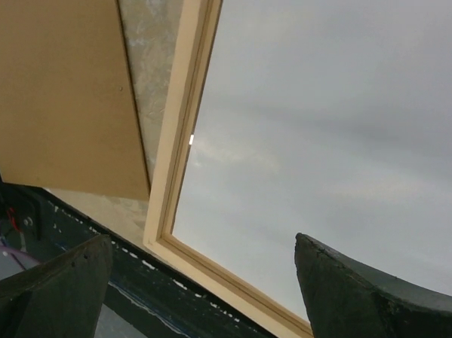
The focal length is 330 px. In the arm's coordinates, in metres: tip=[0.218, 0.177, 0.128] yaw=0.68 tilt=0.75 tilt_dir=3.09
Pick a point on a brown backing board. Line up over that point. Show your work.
Brown backing board: at (43, 45)
Going straight down, the gripper lands at: (291, 178)
Gap right in the picture ≈ -0.273 m
Gap up in the picture ≈ 0.098 m
Picture right, in the arm's axes = (cos(yaw), sin(yaw)) = (cos(0.68), sin(0.68)) = (0.778, 0.629)
Picture up, in the arm's axes = (-sin(yaw), cos(yaw)) = (-0.629, 0.778)
Move = gap right × picture right + gap up × picture up = -0.273 × (0.778, 0.629) + 0.098 × (-0.629, 0.778) = (-0.274, -0.095) m
New position = tip + move = (0.218, 0.177) + (-0.274, -0.095) = (-0.056, 0.082) m
Distance to move = √((-0.274)² + (-0.095)²) = 0.290 m
Lined up before the move (within 0.02 m)? 0.290 ≥ 0.02, so no
